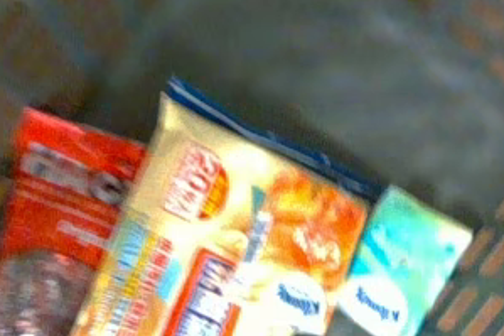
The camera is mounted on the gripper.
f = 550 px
Zoomed in at the bottom of this image and scrolling up, which of the snack packet @ (78, 162) or the teal pack comes into view first?
the teal pack
Which way should I push the snack packet @ (78, 162) to get it closer to the teal pack: left or right, from the camera's view?
right
A vertical line sweeps across the photo from right to left. Which does it reach last, the teal pack or the snack packet @ (78, 162)?
the snack packet
Printing this photo line by line beginning at the top, would the snack packet @ (78, 162) start printing later than the teal pack?
no
